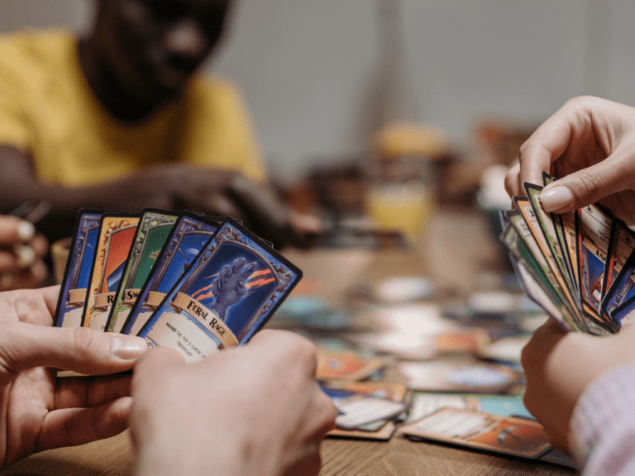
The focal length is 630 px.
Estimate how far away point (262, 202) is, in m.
0.61
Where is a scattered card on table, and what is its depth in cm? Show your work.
Pixel: (483, 432)
Opposite edges: (403, 427), (551, 445)
Apparent size = sqrt((551 - 403)**2 + (445 - 427)**2) = 149 px
Real size ~ 8.0 cm
Depth = focal length * real size / apparent size = 630 * 8.0 / 149 = 33.8 cm
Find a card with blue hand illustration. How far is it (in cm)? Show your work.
Pixel: (222, 295)
Opposite edges: (162, 345), (277, 252)
Apparent size = sqrt((277 - 162)**2 + (345 - 252)**2) = 148 px
Real size ~ 7.4 cm
Depth = focal length * real size / apparent size = 630 * 7.4 / 148 = 31.5 cm
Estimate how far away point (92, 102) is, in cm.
84.1
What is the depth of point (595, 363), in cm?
27.6
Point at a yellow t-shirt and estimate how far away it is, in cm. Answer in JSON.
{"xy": [75, 120], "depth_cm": 82.6}
